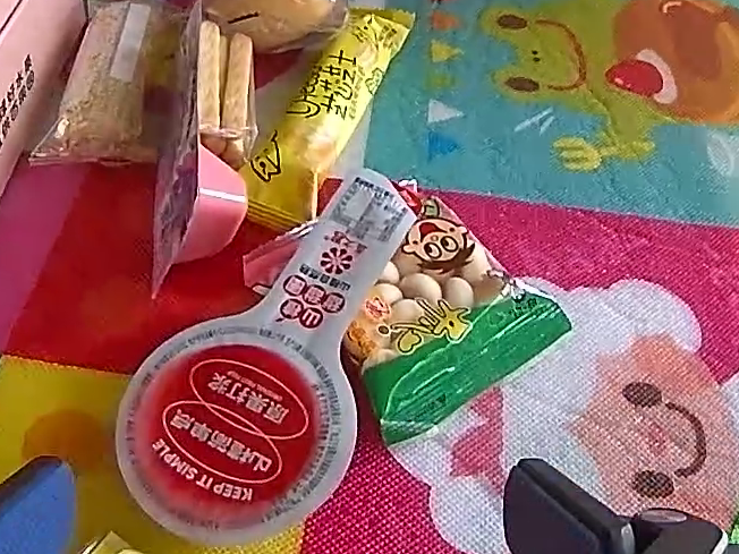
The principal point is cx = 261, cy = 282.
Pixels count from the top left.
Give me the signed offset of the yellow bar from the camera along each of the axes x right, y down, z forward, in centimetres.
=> (1.4, -5.8, 30.2)
